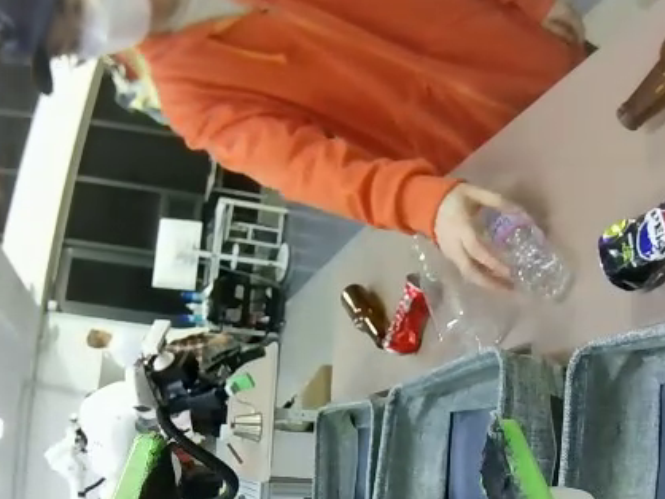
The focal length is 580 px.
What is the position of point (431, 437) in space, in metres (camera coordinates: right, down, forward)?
(0.135, 0.250, 0.742)

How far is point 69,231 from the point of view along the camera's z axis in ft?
18.626

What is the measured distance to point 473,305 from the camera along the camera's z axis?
2.484 ft

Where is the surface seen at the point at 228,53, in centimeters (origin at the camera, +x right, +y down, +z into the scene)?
(-14.5, -28.2, 79.0)

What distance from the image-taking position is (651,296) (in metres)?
0.463

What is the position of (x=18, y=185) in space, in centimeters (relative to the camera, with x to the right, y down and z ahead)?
(-307.1, -69.3, 512.9)

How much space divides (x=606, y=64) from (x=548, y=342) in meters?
0.310

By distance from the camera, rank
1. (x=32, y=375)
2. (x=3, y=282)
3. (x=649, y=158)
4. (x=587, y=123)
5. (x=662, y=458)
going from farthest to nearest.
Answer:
(x=32, y=375) → (x=3, y=282) → (x=587, y=123) → (x=649, y=158) → (x=662, y=458)

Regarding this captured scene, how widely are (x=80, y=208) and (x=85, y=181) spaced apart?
0.997 ft

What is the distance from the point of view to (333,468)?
103.7cm

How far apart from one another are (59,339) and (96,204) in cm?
154.6

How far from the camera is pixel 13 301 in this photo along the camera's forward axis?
431.6cm

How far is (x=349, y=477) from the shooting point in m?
1.009

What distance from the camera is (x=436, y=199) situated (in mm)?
682

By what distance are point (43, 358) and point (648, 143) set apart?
545.3 centimetres

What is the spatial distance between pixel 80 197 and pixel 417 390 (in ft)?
19.063

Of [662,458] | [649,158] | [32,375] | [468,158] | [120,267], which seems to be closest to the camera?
[662,458]

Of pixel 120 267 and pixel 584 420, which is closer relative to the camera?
pixel 584 420

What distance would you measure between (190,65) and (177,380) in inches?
18.59

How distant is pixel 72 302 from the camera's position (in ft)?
17.953

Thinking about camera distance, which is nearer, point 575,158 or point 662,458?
point 662,458

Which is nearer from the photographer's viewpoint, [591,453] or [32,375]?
[591,453]

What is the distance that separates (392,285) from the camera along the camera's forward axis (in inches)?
40.14
